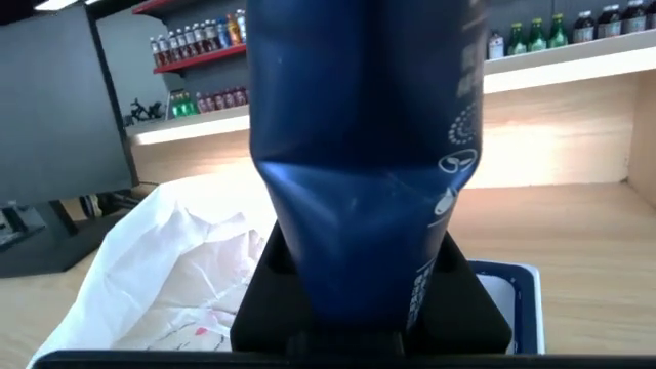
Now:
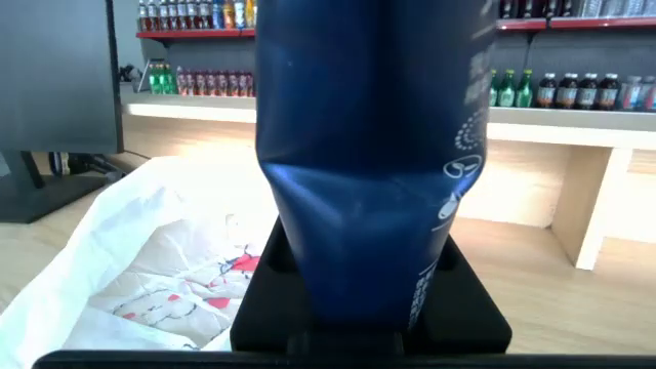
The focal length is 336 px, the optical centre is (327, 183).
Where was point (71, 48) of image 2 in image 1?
[72, 91]
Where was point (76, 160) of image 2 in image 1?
[105, 200]
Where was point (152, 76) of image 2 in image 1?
[175, 107]
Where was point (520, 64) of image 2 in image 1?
[546, 11]
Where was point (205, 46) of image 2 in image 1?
[218, 67]
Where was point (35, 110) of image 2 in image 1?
[53, 159]
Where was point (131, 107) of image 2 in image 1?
[140, 137]
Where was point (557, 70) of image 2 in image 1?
[592, 6]
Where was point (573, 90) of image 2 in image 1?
[616, 24]
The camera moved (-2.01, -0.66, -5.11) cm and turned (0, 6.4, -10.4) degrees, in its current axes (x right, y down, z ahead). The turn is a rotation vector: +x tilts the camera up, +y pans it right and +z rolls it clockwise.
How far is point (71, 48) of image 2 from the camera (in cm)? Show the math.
In image 1: (72, 91)
Lens distortion: small
With the camera's turn undone = (72, 91) rotated by (0, -6.4, 10.4) degrees = (31, 30)
Parallax in x = 31 - 71 = -40 px
Pixels from centre = 31 - 327 = -296 px
Depth = (focal length × move right - pixels from centre × move ahead) / parallax = (336 × (-2.01) - (-296) × (-5.11)) / (-40) = (-675.36 - 1512.56) / (-40) = -2187.92 / (-40) = 54.7 cm
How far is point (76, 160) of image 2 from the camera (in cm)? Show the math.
In image 1: (105, 200)
Lens distortion: small
With the camera's turn undone = (105, 200) rotated by (0, -6.4, 10.4) degrees = (47, 154)
Parallax in x = 47 - 76 = -29 px
Pixels from centre = 47 - 327 = -280 px
Depth = (focal length × move right - pixels from centre × move ahead) / parallax = (336 × (-2.01) - (-280) × (-5.11)) / (-29) = (-675.36 - 1430.8) / (-29) = -2106.16 / (-29) = 72.6 cm
